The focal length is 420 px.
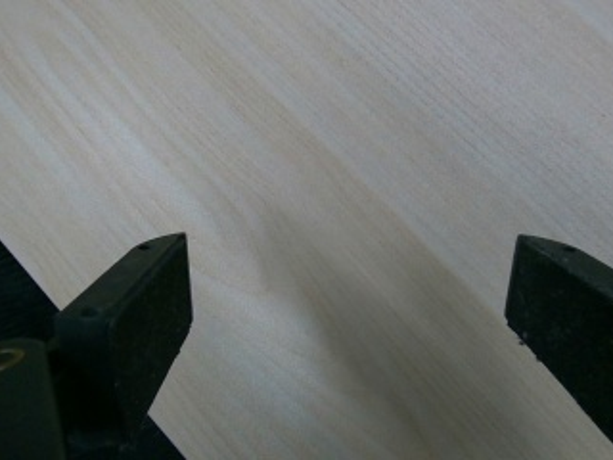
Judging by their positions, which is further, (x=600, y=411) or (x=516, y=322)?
(x=516, y=322)

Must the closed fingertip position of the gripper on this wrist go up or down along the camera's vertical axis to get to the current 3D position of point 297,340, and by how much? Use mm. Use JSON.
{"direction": "down", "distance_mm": 31}

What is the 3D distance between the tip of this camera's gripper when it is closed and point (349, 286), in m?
0.028

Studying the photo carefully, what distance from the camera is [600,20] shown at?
0.125 meters

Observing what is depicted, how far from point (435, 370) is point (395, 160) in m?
0.069

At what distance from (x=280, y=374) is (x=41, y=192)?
10.9 cm

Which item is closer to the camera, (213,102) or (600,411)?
(600,411)

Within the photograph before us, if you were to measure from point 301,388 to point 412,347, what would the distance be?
39 mm

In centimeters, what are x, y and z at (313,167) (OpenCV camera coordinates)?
(0.2, -2.1, 13.9)

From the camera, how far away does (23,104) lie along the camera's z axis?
155 millimetres

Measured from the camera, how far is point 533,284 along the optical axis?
8.7cm

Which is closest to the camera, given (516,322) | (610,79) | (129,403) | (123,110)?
(129,403)

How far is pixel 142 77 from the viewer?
14.8 cm

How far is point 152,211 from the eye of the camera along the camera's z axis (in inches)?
5.81

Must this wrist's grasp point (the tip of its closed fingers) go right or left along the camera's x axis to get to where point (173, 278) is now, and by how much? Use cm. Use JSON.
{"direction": "left", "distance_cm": 3.9}

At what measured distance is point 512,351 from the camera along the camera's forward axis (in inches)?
5.10

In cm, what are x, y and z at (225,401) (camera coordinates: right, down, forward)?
(-2.8, 5.9, 14.4)

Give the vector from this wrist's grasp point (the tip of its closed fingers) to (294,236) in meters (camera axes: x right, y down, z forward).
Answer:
(-0.014, -0.004, 0.028)

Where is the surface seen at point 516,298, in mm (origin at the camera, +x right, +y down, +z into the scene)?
(48, 15, 93)

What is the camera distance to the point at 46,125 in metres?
0.153

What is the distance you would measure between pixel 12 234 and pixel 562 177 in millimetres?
190

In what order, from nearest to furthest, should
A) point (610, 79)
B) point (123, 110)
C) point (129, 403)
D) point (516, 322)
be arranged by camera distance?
point (129, 403)
point (516, 322)
point (610, 79)
point (123, 110)

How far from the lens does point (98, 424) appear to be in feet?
0.222

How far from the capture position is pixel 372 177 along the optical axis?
0.446 ft

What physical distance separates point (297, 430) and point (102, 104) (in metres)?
0.134

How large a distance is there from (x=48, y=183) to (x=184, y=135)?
0.055 metres
